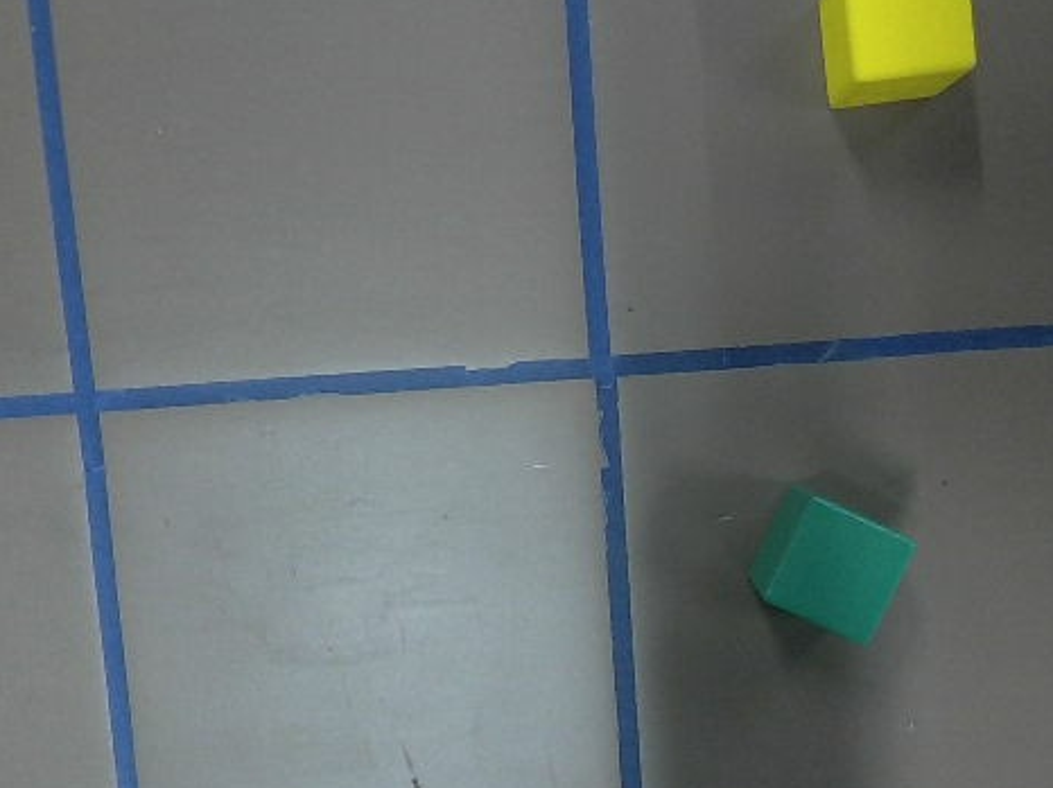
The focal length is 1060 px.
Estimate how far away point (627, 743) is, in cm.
50.2
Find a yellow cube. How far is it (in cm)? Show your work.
Position in the image: (895, 21)
Edges: (822, 32), (972, 17)
Apparent span = sqrt((972 - 822)**2 + (32 - 17)**2) = 151 px
True span ~ 6.0 cm
Distance from the camera = focal length * true span / apparent span = 1060 * 6.0 / 151 = 42.1 cm
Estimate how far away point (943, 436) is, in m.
0.48
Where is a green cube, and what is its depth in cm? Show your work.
Position in the image: (834, 565)
Edges: (765, 537), (896, 598)
Apparent span = sqrt((896 - 765)**2 + (598 - 537)**2) = 145 px
True span ~ 6.1 cm
Distance from the camera = focal length * true span / apparent span = 1060 * 6.1 / 145 = 44.6 cm
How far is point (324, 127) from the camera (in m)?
0.46
